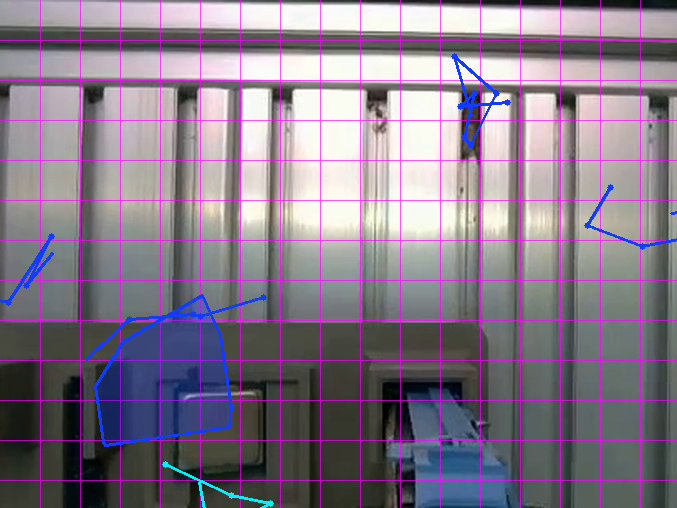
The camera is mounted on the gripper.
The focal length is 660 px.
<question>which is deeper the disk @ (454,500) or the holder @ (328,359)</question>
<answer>the holder</answer>
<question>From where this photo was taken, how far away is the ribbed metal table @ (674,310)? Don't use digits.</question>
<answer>twenty-six centimetres</answer>
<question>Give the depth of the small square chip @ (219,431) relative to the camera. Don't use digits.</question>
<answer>twenty-six centimetres</answer>
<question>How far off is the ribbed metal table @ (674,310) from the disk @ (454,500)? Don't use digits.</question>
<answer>nineteen centimetres</answer>
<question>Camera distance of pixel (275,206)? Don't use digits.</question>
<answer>twenty-eight centimetres</answer>
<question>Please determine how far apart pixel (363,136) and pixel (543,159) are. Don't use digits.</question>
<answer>eight centimetres</answer>
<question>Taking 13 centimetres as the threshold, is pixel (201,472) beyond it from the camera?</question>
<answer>yes</answer>
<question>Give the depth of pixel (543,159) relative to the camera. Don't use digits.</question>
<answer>twenty-seven centimetres</answer>
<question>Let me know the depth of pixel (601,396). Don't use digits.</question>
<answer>twenty-six centimetres</answer>
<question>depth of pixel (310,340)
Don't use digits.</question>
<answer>twenty-seven centimetres</answer>
